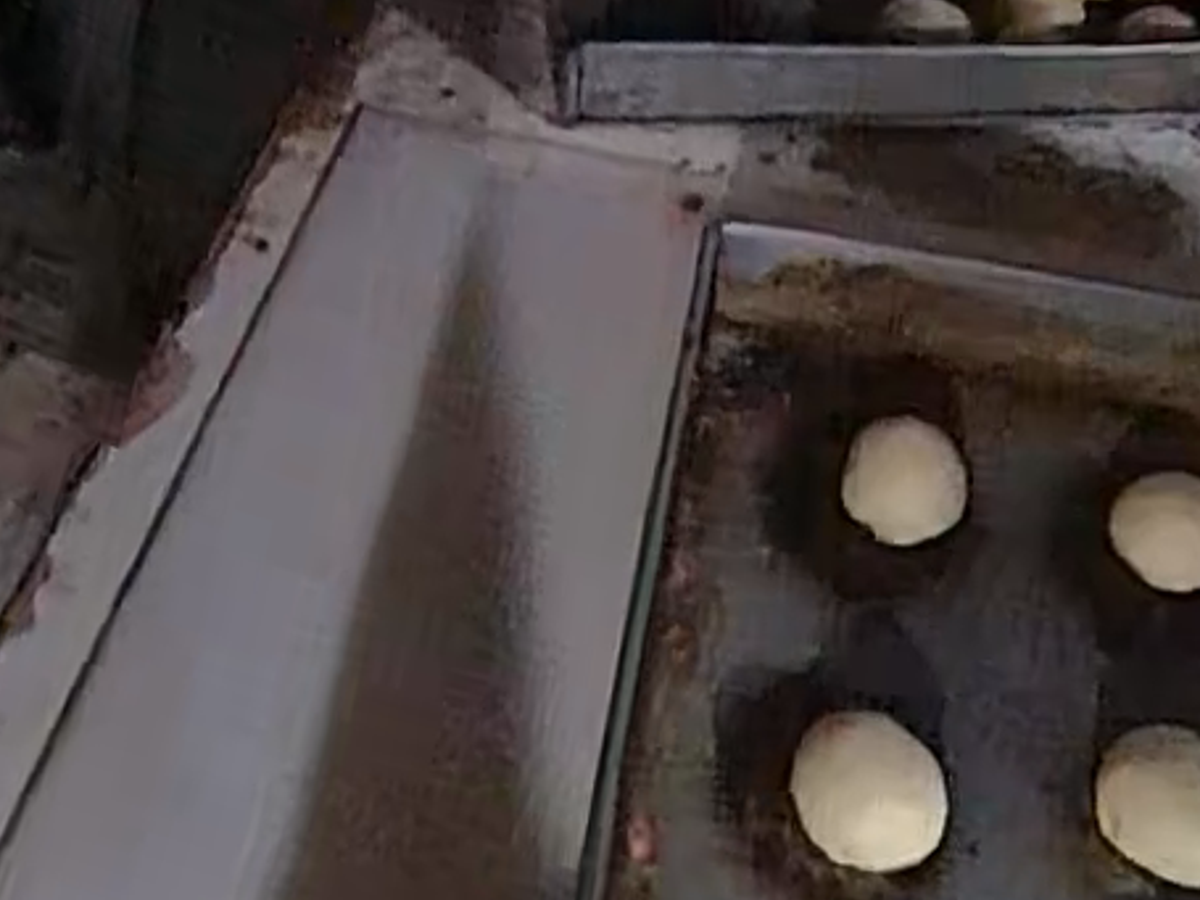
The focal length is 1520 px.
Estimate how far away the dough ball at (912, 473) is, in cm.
62.8
